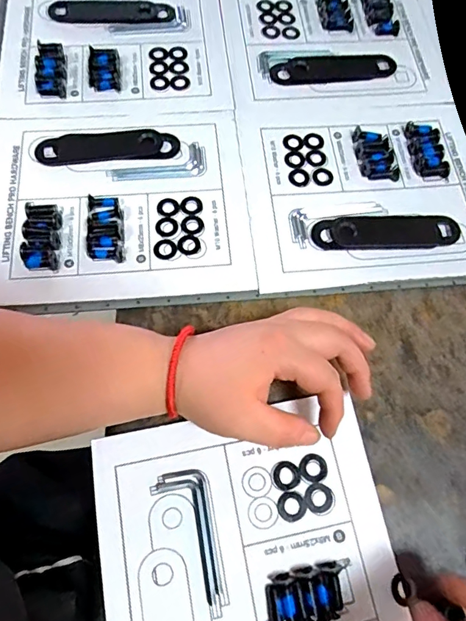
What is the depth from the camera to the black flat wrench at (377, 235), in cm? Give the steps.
Edges: (310, 234), (461, 231)
True size across the view ≈ 13.1 cm
Size in the image = sqrt((461 - 310)^2 + (234 - 231)^2) = 151 px
Focal length ≈ 460 px
Distance = focal length * true size / size in the image = 460 * 13.1 / 151 = 39.9 cm
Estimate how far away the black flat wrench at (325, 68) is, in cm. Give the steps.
Edges: (269, 73), (396, 65)
True size across the view ≈ 13.0 cm
Size in the image = sqrt((396 - 269)^2 + (73 - 65)^2) = 127 px
Distance = focal length * true size / size in the image = 460 * 13.0 / 127 = 47.1 cm
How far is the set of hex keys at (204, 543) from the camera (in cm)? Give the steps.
Edges: (162, 474), (226, 604)
True size across the view ≈ 9.5 cm
Size in the image = sqrt((226 - 162)^2 + (604 - 474)^2) = 145 px
Distance = focal length * true size / size in the image = 460 * 9.5 / 145 = 30.1 cm
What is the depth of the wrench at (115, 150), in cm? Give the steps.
Edges: (34, 152), (180, 142)
True size across the view ≈ 13.4 cm
Size in the image = sqrt((180 - 34)^2 + (152 - 142)^2) = 146 px
Distance = focal length * true size / size in the image = 460 * 13.4 / 146 = 42.2 cm
